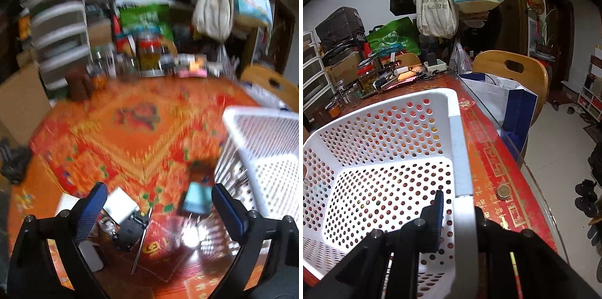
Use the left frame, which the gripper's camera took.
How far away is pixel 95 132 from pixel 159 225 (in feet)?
0.875

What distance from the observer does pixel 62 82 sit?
0.452 meters

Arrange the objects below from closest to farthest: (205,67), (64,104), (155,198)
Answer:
(155,198)
(64,104)
(205,67)

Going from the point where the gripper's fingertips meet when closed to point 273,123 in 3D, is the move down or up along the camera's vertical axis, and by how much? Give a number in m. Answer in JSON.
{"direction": "up", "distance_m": 0.073}

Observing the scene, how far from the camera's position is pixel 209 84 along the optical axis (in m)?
0.502

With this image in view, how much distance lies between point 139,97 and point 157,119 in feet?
0.436

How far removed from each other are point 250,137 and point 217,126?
5.95 inches

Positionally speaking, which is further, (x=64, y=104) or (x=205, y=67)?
(x=205, y=67)

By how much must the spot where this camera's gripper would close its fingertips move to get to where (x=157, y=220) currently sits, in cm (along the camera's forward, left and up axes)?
(7.6, -0.3, -8.4)

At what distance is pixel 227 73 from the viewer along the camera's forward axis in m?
0.710

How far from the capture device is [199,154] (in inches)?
11.20

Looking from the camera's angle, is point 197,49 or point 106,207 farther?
point 197,49

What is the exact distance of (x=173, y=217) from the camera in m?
0.209

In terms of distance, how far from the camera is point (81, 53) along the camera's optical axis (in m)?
0.429

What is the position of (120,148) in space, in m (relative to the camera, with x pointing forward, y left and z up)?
(0.308, 0.063, 0.002)

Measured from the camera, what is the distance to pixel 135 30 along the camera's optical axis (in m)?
0.743

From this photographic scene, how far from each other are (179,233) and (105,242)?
118mm

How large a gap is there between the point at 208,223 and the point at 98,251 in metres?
0.184

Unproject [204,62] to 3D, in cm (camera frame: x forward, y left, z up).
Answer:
(57.7, -26.9, 43.7)

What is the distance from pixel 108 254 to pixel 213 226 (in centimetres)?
17.6

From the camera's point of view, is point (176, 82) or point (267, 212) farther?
point (176, 82)

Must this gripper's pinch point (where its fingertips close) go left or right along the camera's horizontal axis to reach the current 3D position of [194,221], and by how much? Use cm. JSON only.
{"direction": "right", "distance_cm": 6.2}

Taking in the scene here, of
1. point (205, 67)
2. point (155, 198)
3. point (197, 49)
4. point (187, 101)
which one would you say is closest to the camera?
point (155, 198)

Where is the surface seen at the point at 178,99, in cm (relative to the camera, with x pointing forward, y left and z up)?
(42.4, -9.1, 15.8)

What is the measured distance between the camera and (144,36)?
461 mm

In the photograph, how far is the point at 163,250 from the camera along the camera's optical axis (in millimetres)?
174

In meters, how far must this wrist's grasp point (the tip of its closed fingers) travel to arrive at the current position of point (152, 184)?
0.123
